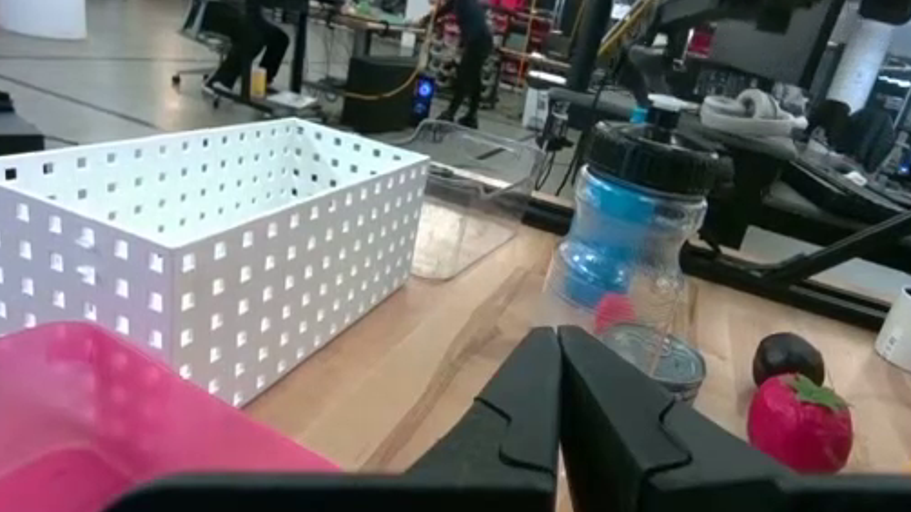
right shift needed to reach the dark round fruit at (786, 354)? Reply YES or NO. -> YES
How much do I need to move up or down, in my own frame, to center the gripper on the dark round fruit at (786, 354)? -> down by 7.6 inches
By how much should the gripper move forward to bring its tips level with the black lid at (637, 155)? -> 7.1 inches
The black lid at (637, 155), relative to the gripper: left side or right side? -> right
How far away along the pointing direction is the dark round fruit at (786, 354) from the gripper fingertips? -> 12.7 inches
